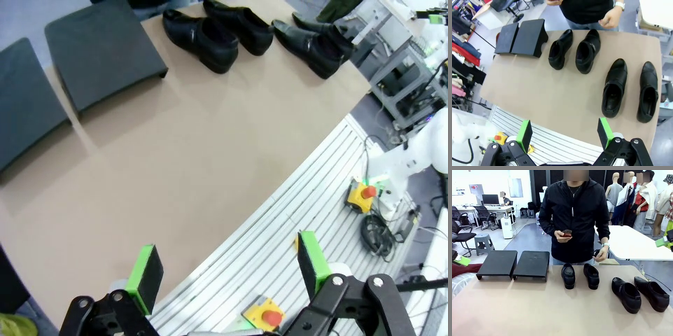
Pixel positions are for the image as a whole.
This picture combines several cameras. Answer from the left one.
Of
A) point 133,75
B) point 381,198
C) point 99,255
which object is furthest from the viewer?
point 381,198

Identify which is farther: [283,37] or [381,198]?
[381,198]

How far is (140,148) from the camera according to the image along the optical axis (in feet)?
1.656

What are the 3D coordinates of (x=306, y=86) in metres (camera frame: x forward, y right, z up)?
(0.714, 0.241, 0.259)

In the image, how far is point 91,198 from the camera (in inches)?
17.43

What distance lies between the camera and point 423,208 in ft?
6.681

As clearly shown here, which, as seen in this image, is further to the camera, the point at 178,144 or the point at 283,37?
the point at 283,37

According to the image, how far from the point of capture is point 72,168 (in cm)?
44.8

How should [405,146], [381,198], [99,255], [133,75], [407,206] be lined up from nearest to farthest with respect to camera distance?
[99,255]
[133,75]
[405,146]
[381,198]
[407,206]

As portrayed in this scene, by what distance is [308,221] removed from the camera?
728 millimetres

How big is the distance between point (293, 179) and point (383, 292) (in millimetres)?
686

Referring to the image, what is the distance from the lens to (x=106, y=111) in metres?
0.507

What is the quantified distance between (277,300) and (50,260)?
55.5 cm

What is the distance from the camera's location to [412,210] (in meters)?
0.865

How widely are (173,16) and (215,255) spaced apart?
0.657 metres

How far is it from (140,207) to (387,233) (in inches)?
32.07

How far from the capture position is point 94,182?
0.454 metres

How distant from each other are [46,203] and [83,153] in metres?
0.127

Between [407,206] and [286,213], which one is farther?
[407,206]

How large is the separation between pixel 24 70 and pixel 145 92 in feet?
0.946

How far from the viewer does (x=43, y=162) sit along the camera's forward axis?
43.0 centimetres

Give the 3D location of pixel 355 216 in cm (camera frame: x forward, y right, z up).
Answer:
(78.6, 44.0, -14.9)

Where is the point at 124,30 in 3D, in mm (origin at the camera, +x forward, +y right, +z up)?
(480, -227, 317)
